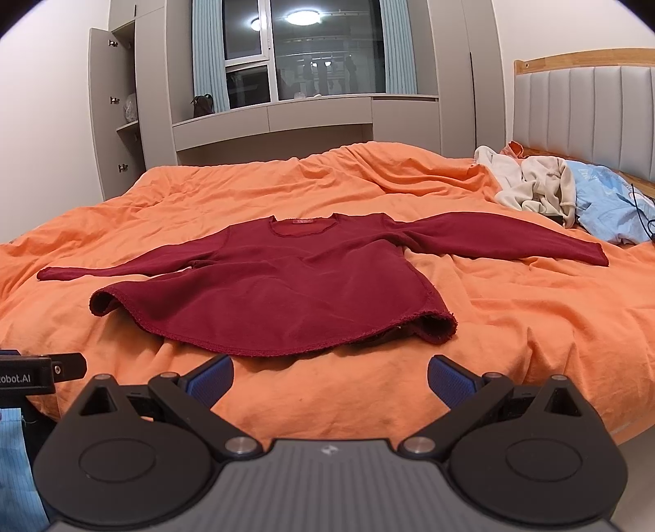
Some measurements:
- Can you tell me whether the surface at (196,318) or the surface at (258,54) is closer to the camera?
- The surface at (196,318)
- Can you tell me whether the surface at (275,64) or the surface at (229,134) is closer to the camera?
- The surface at (229,134)
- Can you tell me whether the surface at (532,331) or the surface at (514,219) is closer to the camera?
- The surface at (532,331)
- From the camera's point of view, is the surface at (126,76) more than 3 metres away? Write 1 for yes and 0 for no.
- 0
